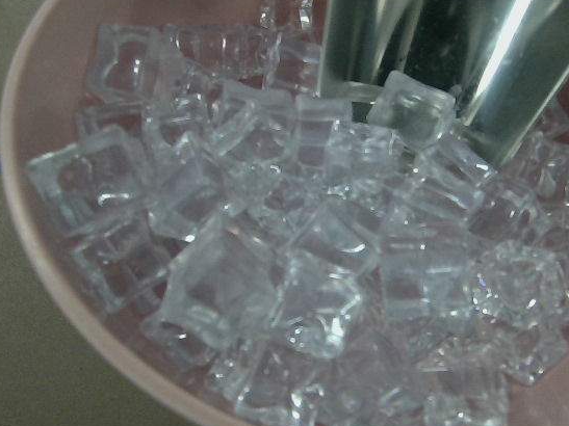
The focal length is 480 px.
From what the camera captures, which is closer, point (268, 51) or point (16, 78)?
point (16, 78)

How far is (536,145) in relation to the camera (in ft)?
0.615

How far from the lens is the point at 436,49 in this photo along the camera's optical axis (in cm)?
17.0

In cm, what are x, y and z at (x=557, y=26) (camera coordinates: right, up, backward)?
(8.2, 5.6, -14.1)

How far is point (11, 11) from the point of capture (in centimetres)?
27.4

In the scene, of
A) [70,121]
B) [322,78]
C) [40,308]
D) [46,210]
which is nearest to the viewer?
[46,210]

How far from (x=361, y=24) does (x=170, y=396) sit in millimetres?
134

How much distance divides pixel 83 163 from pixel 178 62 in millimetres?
65

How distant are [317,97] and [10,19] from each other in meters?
0.202

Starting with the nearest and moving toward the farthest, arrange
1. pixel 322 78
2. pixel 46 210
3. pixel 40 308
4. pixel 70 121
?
pixel 46 210
pixel 70 121
pixel 322 78
pixel 40 308

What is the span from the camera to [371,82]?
0.561ft

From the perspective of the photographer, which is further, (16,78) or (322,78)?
(322,78)

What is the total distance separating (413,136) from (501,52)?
1.60 inches

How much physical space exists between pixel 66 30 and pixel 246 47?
0.075 m

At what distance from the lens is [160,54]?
0.608ft

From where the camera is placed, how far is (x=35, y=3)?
27.9 cm

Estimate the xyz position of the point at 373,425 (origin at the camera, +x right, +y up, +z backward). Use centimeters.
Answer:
(2.2, -5.3, -11.9)

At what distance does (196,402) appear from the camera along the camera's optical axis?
94 mm

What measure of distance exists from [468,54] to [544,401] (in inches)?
4.48

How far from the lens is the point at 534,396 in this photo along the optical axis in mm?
129

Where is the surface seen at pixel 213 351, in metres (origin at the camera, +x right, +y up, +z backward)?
(-0.019, -0.037, -0.129)

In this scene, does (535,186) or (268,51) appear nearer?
(535,186)

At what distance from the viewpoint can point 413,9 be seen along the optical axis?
0.160m
